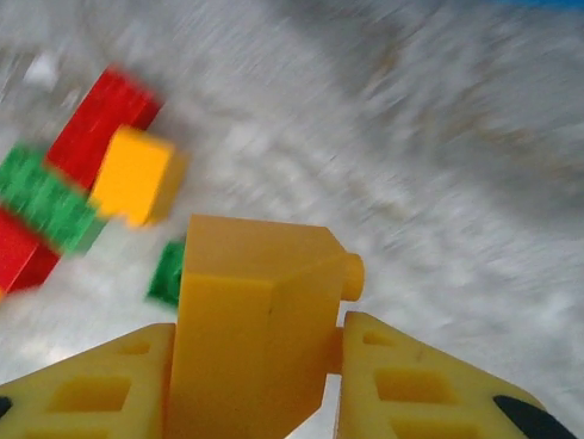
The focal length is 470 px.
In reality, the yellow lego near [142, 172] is 4.2 centimeters wide.
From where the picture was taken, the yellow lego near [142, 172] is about 22.7 centimeters away.
